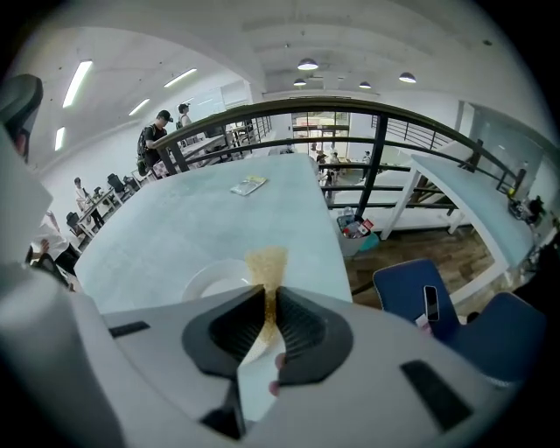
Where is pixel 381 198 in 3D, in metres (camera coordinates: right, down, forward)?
(1.085, -0.253, 1.091)

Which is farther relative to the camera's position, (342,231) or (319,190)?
(342,231)

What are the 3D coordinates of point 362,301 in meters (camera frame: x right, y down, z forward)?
(0.591, 0.511, 0.692)

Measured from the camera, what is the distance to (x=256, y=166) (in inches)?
20.68

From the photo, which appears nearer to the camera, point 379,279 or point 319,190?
point 319,190

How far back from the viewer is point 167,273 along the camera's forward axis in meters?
0.217

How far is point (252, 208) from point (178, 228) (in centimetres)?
21.1

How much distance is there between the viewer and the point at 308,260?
0.203 m

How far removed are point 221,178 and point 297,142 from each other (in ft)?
1.655

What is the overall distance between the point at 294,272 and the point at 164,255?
285mm

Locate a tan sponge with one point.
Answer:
(265, 261)

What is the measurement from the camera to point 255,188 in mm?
389

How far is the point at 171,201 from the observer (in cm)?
43.6

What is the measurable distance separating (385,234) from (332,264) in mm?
1142

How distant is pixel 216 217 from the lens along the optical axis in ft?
1.046

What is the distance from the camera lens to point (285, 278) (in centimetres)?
18.8

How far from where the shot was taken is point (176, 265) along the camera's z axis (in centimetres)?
22.8

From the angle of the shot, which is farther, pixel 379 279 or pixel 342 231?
pixel 342 231
